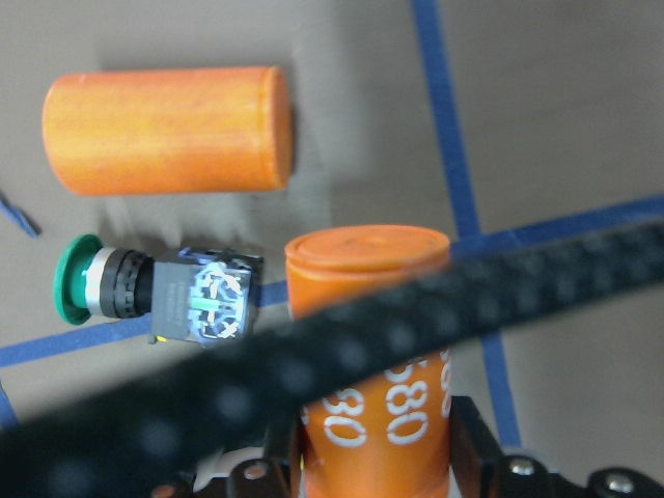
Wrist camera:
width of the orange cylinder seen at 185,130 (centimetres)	4
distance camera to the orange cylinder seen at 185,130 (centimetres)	16
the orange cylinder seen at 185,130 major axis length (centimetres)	9
